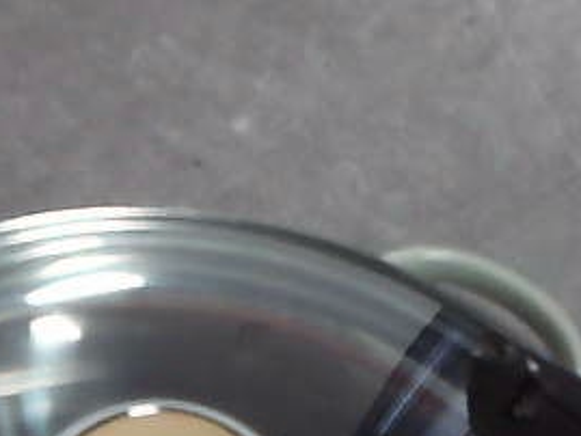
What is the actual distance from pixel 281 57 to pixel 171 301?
326 millimetres

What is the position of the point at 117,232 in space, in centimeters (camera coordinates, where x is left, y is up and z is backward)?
(4.8, -0.4, -26.8)

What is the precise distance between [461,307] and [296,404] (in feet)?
0.17

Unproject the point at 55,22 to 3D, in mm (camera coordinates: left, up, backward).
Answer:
(140, 117, -570)

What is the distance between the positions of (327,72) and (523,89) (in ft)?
0.36

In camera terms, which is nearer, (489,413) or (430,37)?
(489,413)

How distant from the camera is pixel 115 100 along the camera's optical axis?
524 millimetres

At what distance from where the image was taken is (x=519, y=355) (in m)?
0.13

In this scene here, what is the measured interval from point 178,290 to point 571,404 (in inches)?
6.55

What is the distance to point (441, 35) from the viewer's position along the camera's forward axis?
23.87 inches

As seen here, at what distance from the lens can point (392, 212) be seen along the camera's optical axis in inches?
19.24

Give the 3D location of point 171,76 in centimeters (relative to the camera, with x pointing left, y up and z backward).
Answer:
(6.7, 8.0, -54.6)

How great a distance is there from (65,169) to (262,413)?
247 millimetres

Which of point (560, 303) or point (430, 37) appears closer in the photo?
point (560, 303)

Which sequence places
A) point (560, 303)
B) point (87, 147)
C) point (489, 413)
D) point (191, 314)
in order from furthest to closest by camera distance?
point (87, 147), point (560, 303), point (191, 314), point (489, 413)

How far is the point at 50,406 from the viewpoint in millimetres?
256

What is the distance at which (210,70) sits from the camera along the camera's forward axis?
55.4cm

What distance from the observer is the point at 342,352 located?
0.897ft

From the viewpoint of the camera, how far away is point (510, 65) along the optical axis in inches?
23.27

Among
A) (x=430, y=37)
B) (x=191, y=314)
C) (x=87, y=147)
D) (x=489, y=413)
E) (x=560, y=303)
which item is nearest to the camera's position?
(x=489, y=413)

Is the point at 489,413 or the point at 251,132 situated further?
the point at 251,132

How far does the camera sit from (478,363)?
0.14 metres

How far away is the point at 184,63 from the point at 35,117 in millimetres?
97
